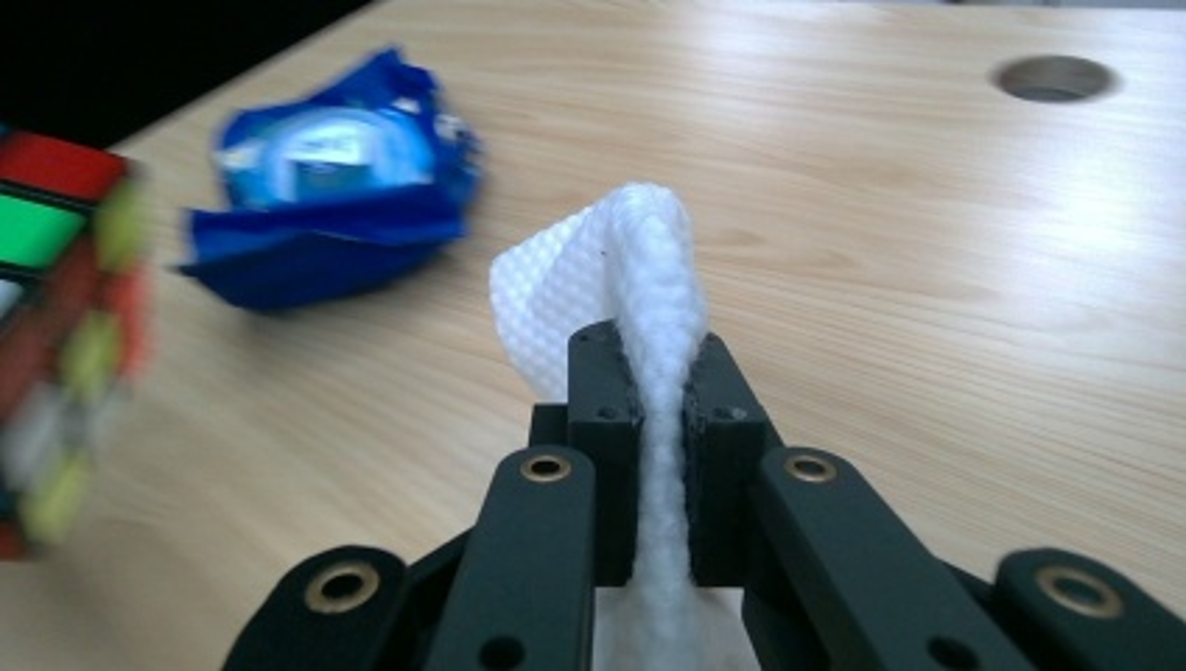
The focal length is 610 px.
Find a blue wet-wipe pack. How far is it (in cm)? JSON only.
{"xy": [348, 163], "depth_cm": 28.9}
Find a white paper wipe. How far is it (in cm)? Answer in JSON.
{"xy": [630, 280], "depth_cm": 10.8}
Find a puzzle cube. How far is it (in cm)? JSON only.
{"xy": [71, 230], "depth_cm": 11.3}
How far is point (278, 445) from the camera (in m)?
0.22
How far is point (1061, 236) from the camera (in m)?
0.23
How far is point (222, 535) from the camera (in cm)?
20.1
